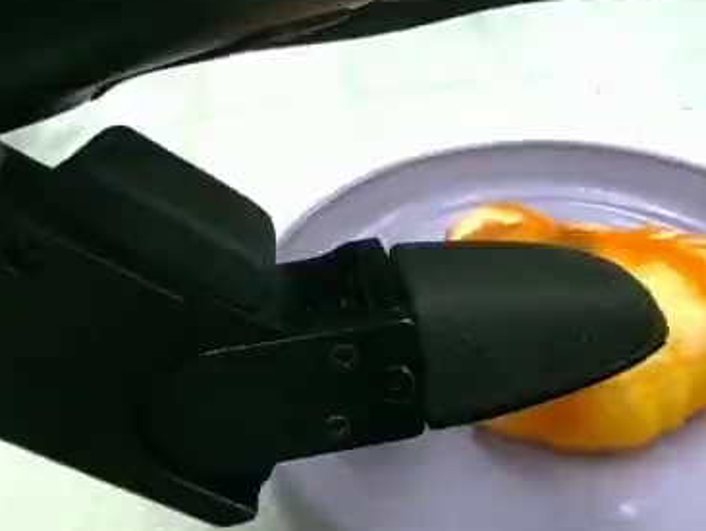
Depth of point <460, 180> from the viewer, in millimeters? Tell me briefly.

The range from the camera to point <460, 180> is 323 mm.

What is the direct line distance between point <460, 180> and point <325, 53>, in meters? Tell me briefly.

Measured point to point, point <460, 180> and point <325, 53> are 0.207 m apart.

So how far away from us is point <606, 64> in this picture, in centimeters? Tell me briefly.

The range from the camera to point <606, 64> is 44.9 cm.

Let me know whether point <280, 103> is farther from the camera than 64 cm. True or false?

false

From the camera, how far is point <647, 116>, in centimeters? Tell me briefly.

The depth of point <647, 116> is 39.2 cm.

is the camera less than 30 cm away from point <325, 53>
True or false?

false

